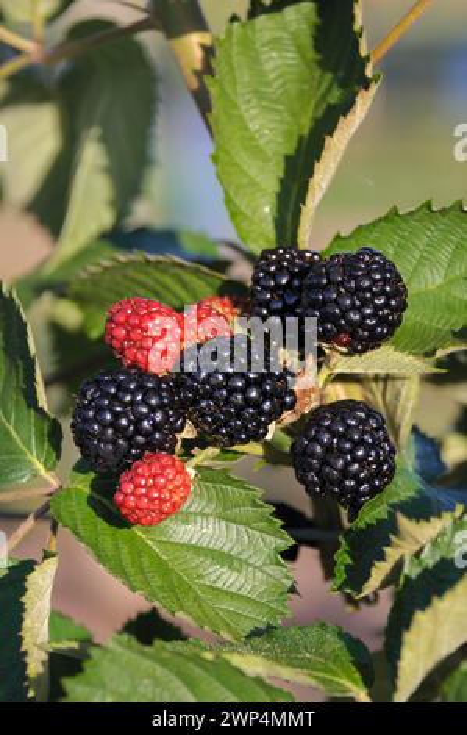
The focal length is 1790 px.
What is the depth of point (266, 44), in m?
0.395
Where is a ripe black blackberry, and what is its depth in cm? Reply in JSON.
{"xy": [233, 391], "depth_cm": 34.0}
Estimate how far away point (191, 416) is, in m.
0.349
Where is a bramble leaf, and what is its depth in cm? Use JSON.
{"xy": [189, 551], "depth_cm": 35.2}
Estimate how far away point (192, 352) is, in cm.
34.6
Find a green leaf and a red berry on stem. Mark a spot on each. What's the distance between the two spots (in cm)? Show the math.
Green leaf: pixel (103, 135), depth ≈ 48.9 cm
Red berry on stem: pixel (144, 333), depth ≈ 34.9 cm
Difference across the image ≈ 6.0 cm
Depth difference = 48.9 − 34.9 = 14.0 cm
Total distance = √(difference across the image² + depth difference²) = √(6.0² + 14.0²) = 15.2 cm
